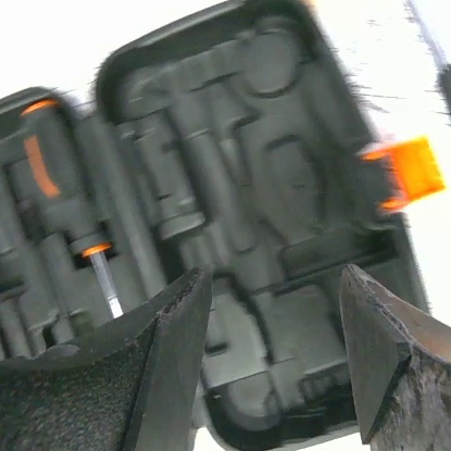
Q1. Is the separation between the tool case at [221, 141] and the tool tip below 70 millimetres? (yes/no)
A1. no

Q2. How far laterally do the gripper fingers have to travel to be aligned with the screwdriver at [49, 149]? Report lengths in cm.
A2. 13.6 centimetres to the left to line up with the screwdriver at [49, 149].

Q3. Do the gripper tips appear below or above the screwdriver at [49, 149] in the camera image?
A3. In the camera image, the gripper tips are below the screwdriver at [49, 149].

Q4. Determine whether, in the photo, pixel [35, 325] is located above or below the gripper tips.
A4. Pixel [35, 325] appears below the gripper tips in the photo.

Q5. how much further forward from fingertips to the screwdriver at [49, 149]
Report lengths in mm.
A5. That'd be 115 millimetres.

